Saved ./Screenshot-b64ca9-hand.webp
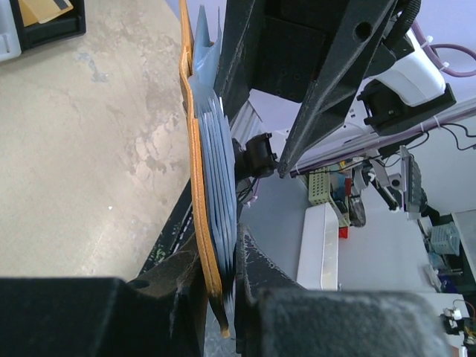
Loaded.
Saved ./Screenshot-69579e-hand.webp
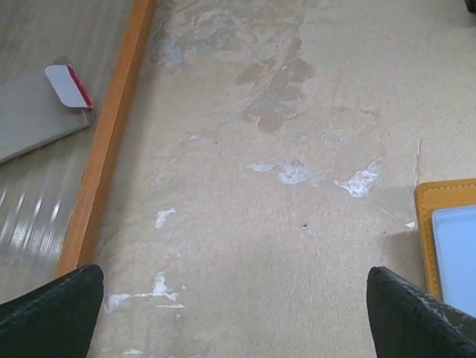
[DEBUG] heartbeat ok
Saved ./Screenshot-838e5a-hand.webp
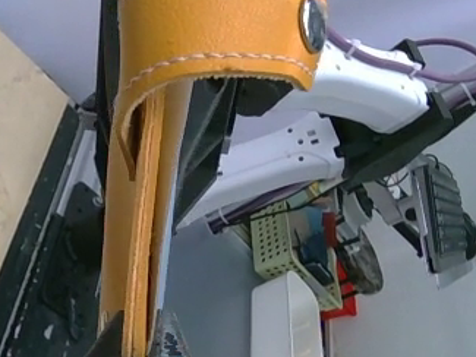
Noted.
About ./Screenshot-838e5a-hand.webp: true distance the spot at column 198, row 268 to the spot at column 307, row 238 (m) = 0.337
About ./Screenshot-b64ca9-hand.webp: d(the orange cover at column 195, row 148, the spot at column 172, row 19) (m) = 0.757
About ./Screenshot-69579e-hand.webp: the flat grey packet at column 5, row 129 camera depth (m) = 0.251
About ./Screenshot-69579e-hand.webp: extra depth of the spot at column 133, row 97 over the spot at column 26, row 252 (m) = 0.047
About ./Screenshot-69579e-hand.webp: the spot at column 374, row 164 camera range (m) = 0.243
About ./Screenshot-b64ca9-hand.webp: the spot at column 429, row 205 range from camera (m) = 2.906
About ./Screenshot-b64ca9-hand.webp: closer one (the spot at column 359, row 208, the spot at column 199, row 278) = spot at column 199, row 278
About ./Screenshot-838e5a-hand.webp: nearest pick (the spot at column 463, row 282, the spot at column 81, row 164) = spot at column 81, row 164
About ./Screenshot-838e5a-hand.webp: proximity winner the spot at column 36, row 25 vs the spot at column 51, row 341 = spot at column 51, row 341
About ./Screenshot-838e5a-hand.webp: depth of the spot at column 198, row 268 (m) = 0.905
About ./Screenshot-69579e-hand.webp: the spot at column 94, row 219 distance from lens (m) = 0.214
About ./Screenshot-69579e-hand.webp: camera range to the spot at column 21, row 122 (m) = 0.252
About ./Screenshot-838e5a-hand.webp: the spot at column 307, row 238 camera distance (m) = 1.175
